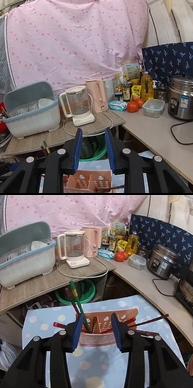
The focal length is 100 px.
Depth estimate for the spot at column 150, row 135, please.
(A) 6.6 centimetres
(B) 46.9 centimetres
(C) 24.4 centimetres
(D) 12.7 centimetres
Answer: B
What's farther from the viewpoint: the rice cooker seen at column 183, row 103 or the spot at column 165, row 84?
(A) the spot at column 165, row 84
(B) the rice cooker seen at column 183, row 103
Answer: A
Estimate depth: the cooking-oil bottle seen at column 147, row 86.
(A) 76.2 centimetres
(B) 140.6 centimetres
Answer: A
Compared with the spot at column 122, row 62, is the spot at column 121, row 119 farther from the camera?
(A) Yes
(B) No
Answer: B
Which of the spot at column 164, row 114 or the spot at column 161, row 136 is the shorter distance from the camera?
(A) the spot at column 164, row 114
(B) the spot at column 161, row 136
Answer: B
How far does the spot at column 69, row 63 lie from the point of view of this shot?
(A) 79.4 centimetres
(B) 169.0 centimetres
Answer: A
